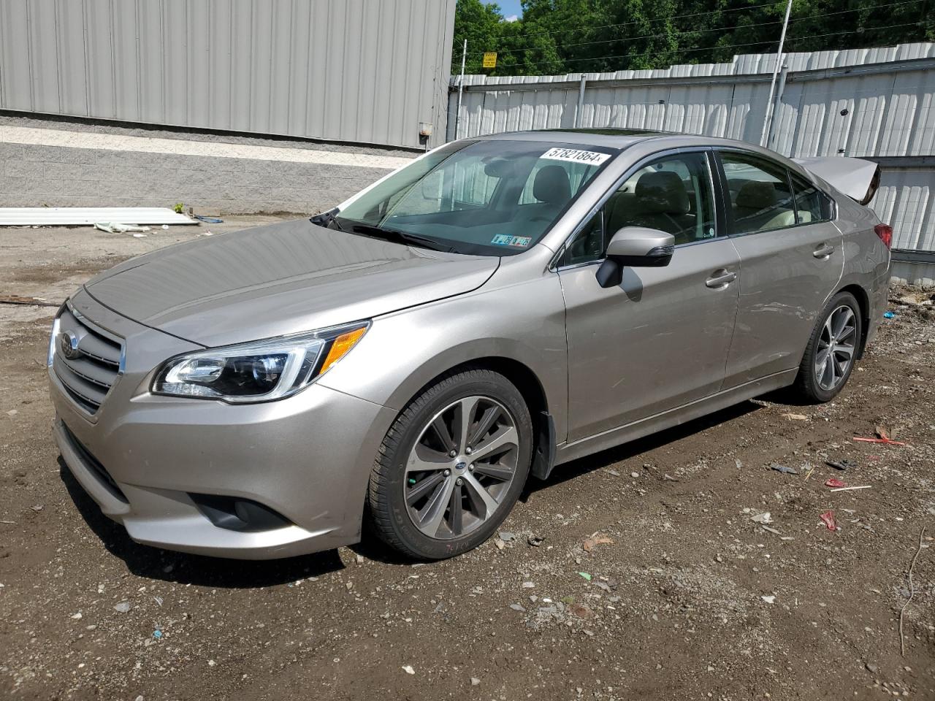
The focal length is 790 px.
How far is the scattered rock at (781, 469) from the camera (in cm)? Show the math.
Edge pixels: (769, 465), (797, 473)
Physical size ≈ 16.2 cm
Apparent size = √((797 - 769)² + (473 - 465)²) = 29 px
Distance = focal length × physical size / apparent size = 790 × 16.2 / 29 = 441.3 cm
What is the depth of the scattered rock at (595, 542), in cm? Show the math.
Edge pixels: (583, 548), (610, 538)
Physical size ≈ 12.9 cm
Apparent size = √((610 - 583)² + (548 - 538)²) = 29 px
Distance = focal length × physical size / apparent size = 790 × 12.9 / 29 = 351.4 cm
